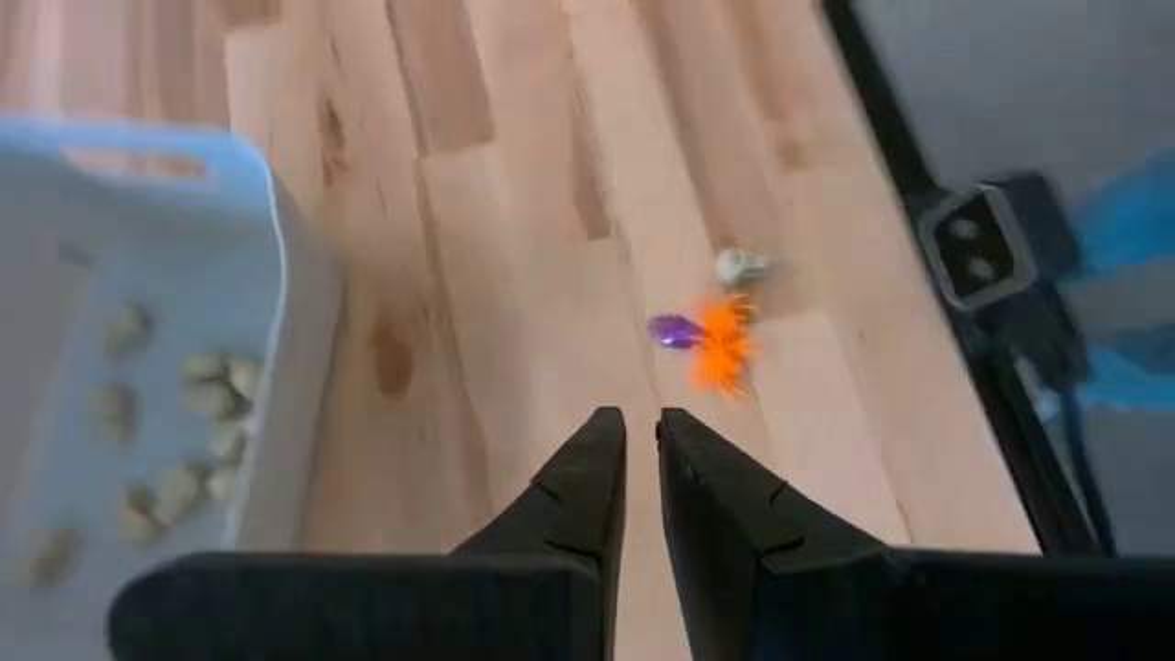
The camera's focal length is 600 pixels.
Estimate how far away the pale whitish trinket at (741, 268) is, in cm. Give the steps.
True size ≈ 2.5 cm
Edge pixels: (715, 268), (768, 268)
Apparent size = 768 - 715 = 53 px
Depth = focal length · true size / apparent size = 600 · 2.5 / 53 = 28.3 cm
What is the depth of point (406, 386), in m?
0.266
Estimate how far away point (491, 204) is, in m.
0.289
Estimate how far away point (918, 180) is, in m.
0.289
